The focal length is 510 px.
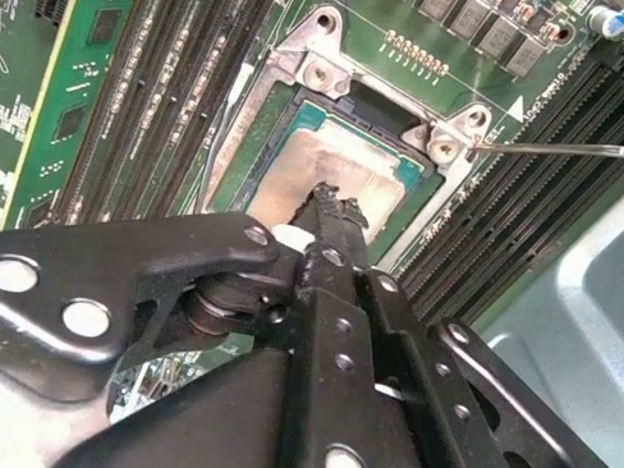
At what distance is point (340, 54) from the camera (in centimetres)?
15.2

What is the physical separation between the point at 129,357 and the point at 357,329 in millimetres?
43

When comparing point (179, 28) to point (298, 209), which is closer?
point (179, 28)

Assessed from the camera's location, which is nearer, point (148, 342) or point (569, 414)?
point (148, 342)

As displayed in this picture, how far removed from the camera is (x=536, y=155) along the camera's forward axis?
0.17 m

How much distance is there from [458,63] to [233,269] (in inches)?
3.85

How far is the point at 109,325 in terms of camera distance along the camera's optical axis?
68 millimetres

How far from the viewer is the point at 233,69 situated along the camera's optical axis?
15.2 centimetres

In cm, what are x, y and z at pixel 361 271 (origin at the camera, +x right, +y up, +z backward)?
(1.3, -1.0, -13.2)

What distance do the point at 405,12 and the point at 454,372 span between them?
10.2cm

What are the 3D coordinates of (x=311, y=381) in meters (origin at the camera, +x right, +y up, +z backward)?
(0.000, -0.021, -0.073)

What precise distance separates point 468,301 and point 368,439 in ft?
0.47

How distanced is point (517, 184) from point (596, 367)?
2.52 inches

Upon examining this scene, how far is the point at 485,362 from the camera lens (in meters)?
0.11

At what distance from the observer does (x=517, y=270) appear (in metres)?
0.19

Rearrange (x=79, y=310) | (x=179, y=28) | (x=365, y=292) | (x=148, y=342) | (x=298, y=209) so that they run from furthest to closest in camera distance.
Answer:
(x=298, y=209) → (x=179, y=28) → (x=365, y=292) → (x=148, y=342) → (x=79, y=310)

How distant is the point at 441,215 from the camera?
0.18 meters

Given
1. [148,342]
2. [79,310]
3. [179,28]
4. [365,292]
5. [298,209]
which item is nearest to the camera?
[79,310]

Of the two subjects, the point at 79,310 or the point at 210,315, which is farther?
the point at 210,315

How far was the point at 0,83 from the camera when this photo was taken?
15.3 cm

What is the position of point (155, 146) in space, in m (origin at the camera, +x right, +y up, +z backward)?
(-0.051, 0.028, -0.163)

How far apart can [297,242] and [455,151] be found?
0.06m

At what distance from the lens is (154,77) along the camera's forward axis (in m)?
0.15
